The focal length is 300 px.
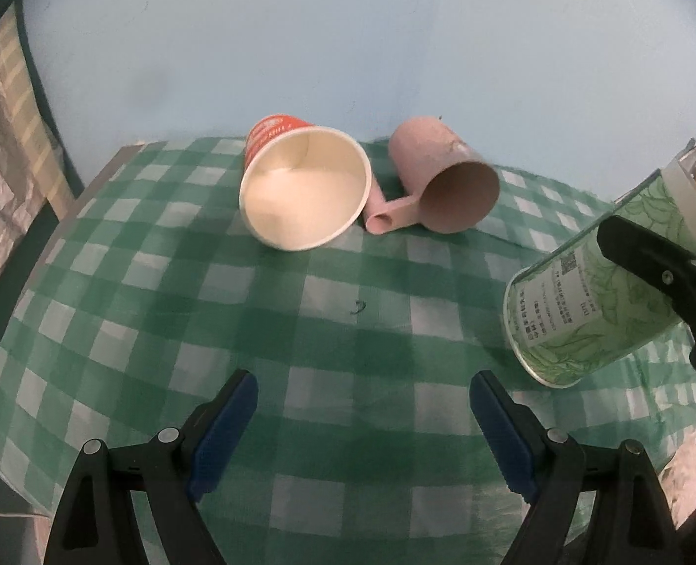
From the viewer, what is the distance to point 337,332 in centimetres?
18.0

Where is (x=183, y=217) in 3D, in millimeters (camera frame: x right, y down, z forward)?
(-138, -55, 223)

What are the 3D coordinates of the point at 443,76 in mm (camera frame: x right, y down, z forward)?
(103, -231, 267)

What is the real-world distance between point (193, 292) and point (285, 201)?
0.307ft

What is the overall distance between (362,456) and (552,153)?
1.444 ft

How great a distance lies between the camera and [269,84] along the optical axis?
275 millimetres

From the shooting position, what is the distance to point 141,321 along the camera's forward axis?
6.48 inches

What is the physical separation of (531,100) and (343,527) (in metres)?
0.447

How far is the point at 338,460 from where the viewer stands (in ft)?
0.443

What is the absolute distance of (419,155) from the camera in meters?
0.220

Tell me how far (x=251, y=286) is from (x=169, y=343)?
66mm

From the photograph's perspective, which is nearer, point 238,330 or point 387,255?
point 238,330

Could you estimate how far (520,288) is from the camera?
160mm

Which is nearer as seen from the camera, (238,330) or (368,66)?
(238,330)

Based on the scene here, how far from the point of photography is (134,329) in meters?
0.161

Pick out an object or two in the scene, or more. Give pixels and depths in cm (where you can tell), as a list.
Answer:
- green-patterned paper cup (606, 292): 9.8 cm
- orange paper cup (305, 189): 21.8 cm
- pink handled mug (443, 179)
- checkered tablecloth (315, 302): 19.0 cm

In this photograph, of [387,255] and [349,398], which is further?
[387,255]

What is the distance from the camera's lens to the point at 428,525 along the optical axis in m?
0.115
